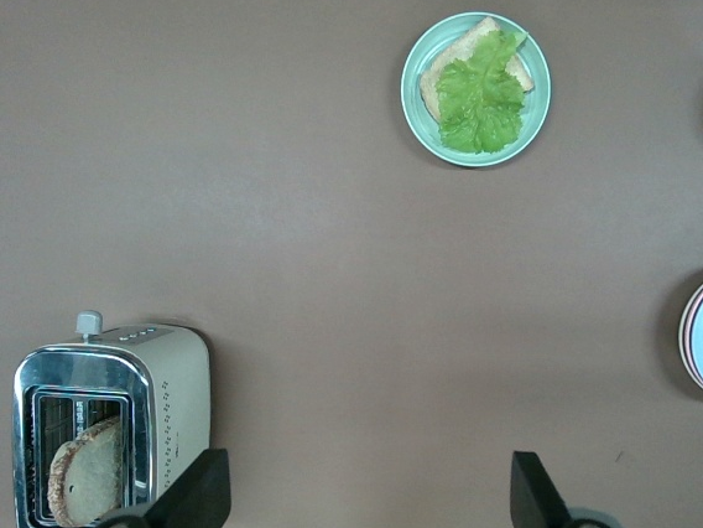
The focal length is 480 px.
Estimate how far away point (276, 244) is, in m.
0.674
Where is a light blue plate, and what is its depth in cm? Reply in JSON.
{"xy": [441, 34], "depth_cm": 63.4}
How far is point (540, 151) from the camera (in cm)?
66.4
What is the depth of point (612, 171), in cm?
66.8
